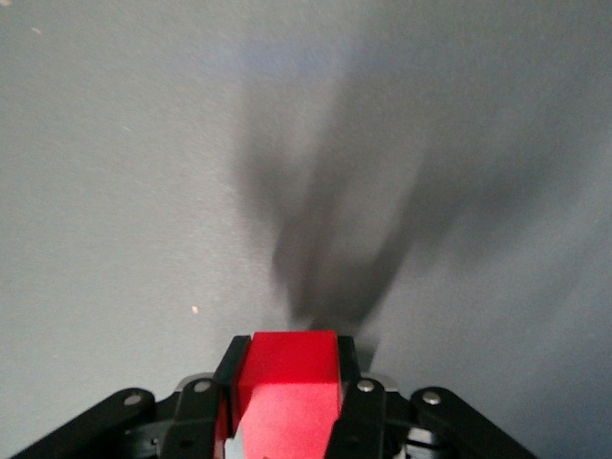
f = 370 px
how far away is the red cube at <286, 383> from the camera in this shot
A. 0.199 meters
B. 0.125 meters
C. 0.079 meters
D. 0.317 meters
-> B
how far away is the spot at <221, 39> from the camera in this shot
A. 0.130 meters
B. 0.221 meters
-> A
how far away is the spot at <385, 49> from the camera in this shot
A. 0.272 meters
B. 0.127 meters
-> B
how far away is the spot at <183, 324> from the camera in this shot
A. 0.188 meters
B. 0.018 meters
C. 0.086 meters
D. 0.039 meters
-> A
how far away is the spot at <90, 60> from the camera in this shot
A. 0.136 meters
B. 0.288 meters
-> A
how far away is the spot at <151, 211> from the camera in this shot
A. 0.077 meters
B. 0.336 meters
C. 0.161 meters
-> C
